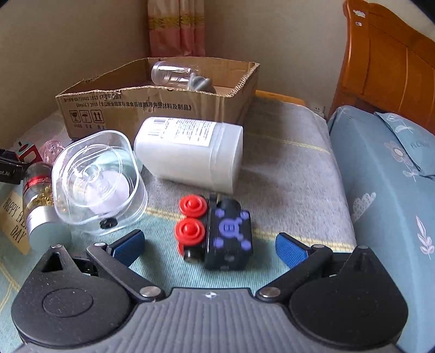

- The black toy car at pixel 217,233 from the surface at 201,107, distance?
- 111 millimeters
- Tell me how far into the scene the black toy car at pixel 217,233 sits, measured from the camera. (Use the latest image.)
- 125 millimeters
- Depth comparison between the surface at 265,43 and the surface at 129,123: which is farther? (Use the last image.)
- the surface at 265,43
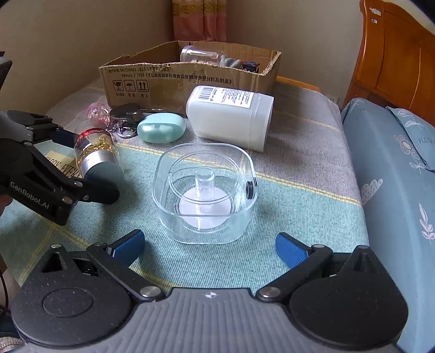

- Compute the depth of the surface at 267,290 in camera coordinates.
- 57 millimeters
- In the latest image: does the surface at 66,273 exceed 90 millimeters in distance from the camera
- no
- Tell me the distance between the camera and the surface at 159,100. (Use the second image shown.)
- 258 millimeters
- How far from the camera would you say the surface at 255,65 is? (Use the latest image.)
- 334 millimeters
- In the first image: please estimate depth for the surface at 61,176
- 126 millimeters
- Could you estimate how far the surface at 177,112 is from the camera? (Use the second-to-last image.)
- 181 millimeters
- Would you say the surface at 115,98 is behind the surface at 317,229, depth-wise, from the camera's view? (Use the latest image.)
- yes
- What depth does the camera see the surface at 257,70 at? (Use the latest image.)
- 342 millimeters
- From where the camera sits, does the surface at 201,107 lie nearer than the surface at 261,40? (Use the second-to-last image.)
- yes
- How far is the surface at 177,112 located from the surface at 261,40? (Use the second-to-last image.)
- 976 millimeters
